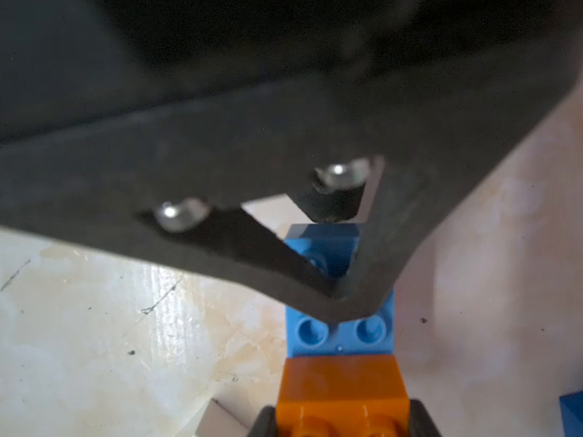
Does the orange brick seen at column 344, row 412 or pixel column 542, row 142 sit farther from the camera?
Pixel column 542, row 142.
How far away from the viewer does pixel column 226, row 337 sit?
0.148m.
need distance pixel column 62, row 417 to the orange brick seen at column 344, row 412
0.134m.
Range to pixel column 70, row 319?
0.153m.
what is distance of pixel column 3, row 352 to the camera
0.158m.
